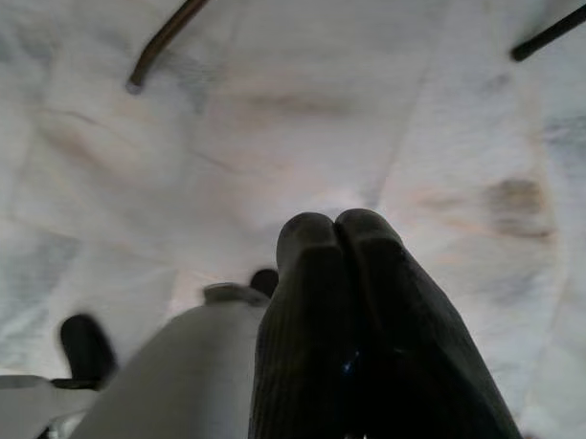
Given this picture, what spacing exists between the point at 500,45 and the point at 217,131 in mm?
481

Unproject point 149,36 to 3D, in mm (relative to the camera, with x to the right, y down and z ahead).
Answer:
(-235, -300, 634)

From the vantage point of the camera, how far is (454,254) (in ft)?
2.061

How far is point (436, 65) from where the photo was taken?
2.068 ft

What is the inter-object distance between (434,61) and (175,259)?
53.4cm

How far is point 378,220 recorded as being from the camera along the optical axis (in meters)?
0.084

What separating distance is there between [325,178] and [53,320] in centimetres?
51.2

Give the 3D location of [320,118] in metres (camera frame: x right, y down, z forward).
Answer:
(0.045, -0.167, 0.638)

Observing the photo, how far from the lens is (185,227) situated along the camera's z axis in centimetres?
63.8

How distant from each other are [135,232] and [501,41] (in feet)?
2.217

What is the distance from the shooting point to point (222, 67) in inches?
24.88

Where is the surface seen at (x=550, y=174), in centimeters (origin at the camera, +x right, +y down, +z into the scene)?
(41.7, -7.3, 62.5)

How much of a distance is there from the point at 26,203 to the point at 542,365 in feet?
2.934

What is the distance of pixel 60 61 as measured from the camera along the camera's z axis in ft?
2.103

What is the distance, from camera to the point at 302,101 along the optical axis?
0.639m

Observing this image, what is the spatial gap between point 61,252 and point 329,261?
70.1 centimetres

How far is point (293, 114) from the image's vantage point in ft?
2.100

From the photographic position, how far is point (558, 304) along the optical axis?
2.068ft
